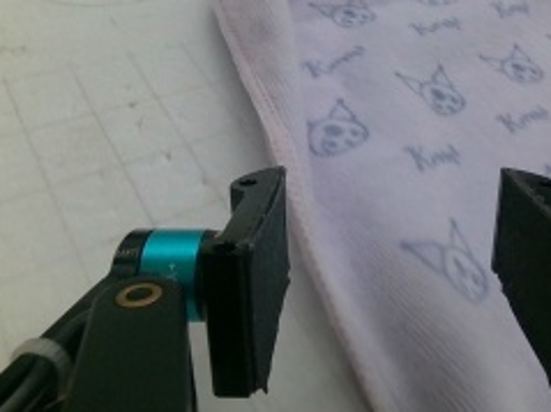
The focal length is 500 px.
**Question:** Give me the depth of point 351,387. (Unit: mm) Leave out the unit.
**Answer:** 113

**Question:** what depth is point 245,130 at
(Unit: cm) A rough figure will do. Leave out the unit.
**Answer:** 17

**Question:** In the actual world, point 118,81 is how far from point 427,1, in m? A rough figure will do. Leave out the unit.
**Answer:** 0.14

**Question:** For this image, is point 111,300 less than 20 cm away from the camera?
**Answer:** Yes

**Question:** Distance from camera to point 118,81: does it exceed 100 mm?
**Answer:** Yes

